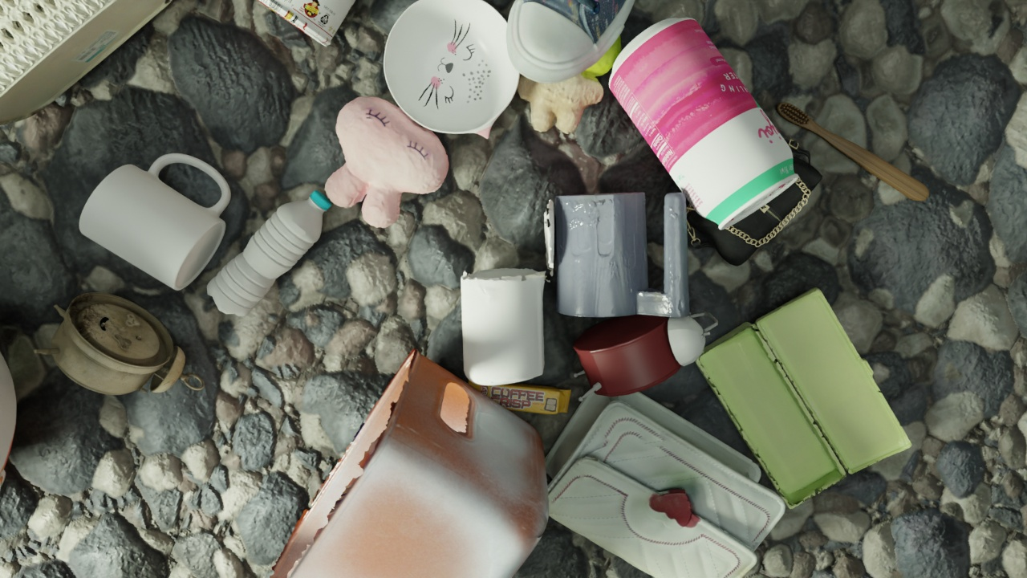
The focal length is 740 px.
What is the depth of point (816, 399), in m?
0.69
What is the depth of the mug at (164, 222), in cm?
65.1
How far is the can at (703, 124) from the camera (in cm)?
61.3
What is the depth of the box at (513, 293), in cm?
66.5
